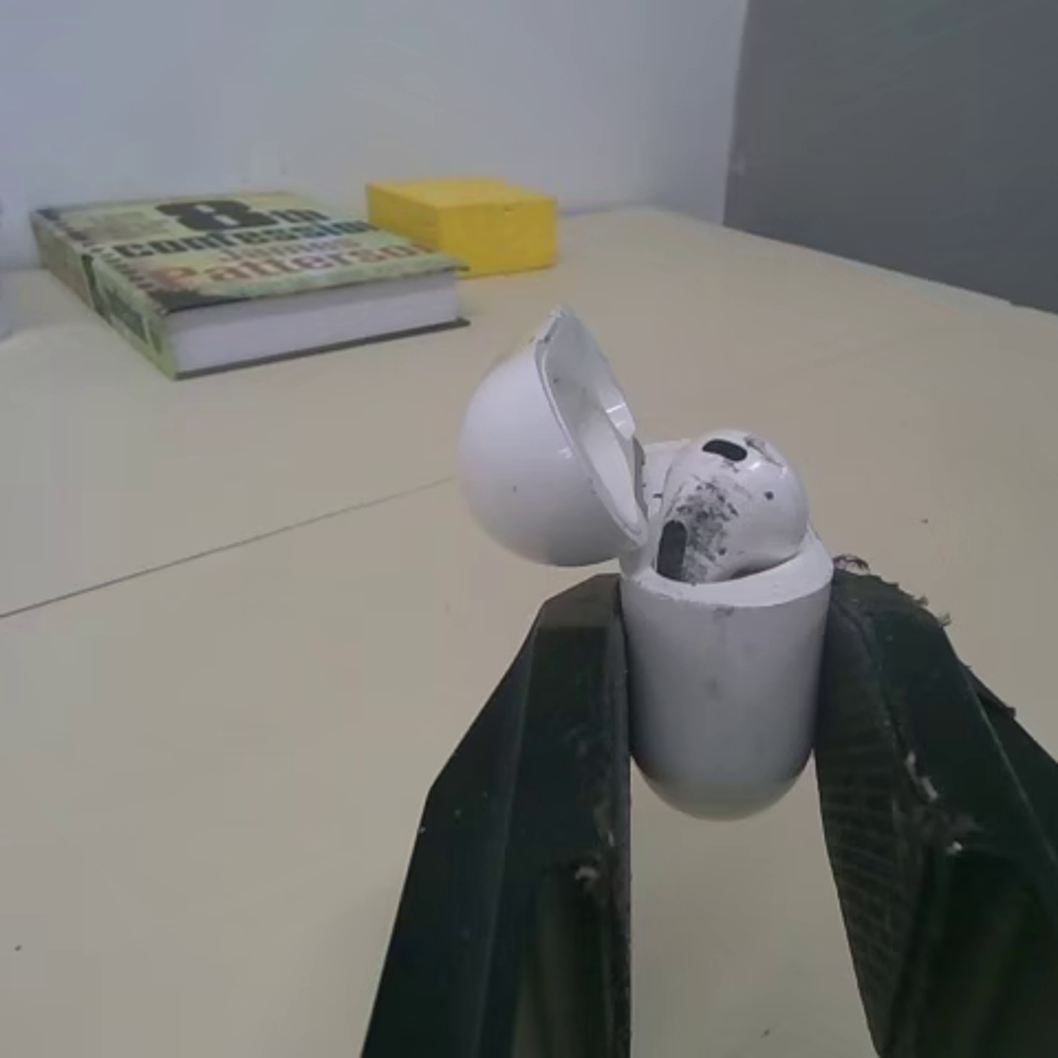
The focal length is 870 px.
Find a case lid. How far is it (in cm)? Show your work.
Location: (545, 444)
Endpoints: (533, 337), (560, 564)
Span in the image = sqrt((560 - 533)**2 + (564 - 337)**2) = 229 px
Actual span ~ 2.0 cm
Distance from the camera = focal length * actual span / span in the image = 870 * 2.0 / 229 = 7.6 cm
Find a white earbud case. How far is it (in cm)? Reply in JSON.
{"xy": [715, 660], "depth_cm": 7.5}
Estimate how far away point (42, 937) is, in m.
0.161
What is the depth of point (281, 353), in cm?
43.1
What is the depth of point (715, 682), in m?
0.076
